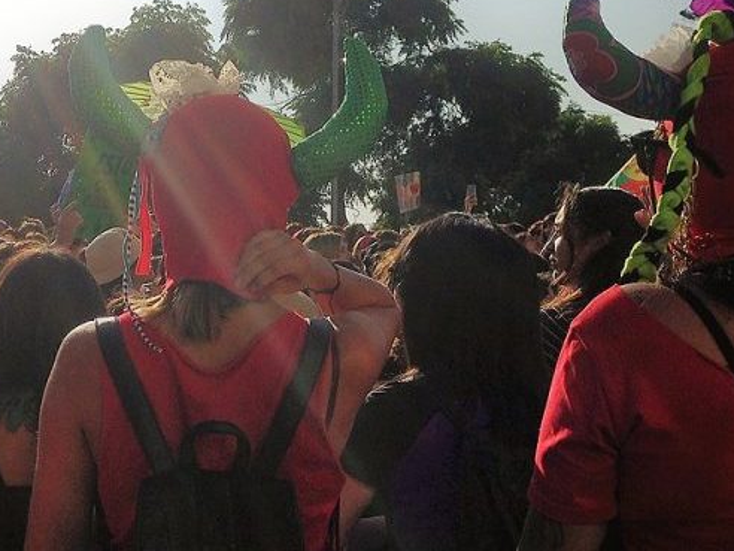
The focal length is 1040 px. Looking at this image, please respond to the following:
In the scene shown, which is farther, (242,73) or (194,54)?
(194,54)

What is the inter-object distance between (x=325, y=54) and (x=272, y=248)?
105 ft

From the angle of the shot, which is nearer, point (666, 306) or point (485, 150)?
point (666, 306)

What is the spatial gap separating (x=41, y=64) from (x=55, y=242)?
2865cm

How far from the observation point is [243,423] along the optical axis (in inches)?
73.7

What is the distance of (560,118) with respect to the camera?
38.1 meters

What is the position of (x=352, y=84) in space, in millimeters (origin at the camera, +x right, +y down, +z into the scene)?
(-32, -412, 2254)

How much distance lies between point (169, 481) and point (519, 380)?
1.26 metres

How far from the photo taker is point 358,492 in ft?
8.42

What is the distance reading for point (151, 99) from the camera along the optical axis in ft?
7.23

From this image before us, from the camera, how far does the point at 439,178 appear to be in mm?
35683

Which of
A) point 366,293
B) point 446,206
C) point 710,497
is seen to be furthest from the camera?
point 446,206

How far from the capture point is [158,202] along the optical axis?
199cm

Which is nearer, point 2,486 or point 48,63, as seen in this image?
point 2,486

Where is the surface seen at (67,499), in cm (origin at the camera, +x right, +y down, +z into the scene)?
(-55, 41, 187)

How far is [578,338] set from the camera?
1.87 m

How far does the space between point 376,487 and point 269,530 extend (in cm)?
98

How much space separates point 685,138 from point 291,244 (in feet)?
2.45

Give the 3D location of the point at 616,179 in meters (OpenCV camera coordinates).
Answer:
(0.81, -0.31, 3.49)

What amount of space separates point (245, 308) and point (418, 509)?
94 centimetres

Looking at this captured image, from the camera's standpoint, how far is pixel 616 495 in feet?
6.14

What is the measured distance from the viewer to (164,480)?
174 cm

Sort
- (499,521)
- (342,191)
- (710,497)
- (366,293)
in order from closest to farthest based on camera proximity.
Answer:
(710,497) < (366,293) < (499,521) < (342,191)
